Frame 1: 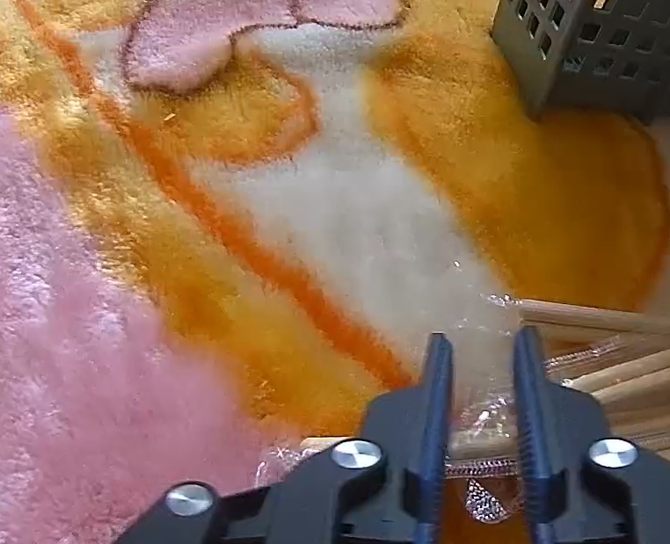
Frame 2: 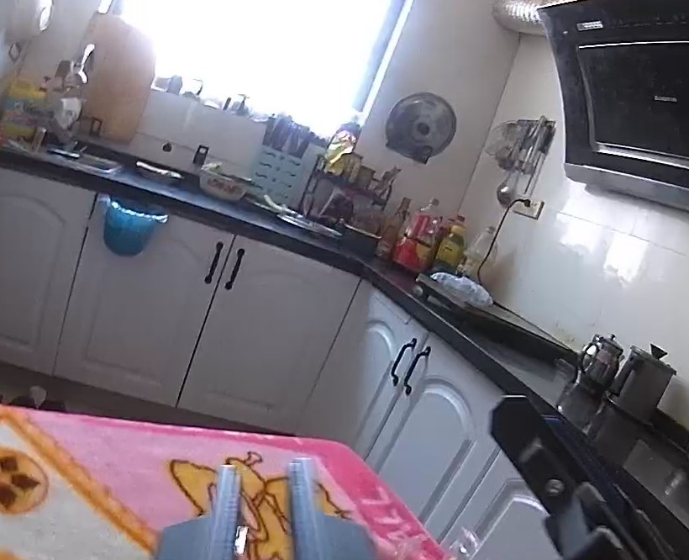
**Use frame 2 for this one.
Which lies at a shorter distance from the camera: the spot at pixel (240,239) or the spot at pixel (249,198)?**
the spot at pixel (240,239)

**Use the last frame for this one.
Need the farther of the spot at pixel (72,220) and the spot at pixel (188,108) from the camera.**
the spot at pixel (188,108)

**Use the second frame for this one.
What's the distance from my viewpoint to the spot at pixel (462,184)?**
2.232 metres

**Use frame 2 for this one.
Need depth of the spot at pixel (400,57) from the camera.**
2.049 metres

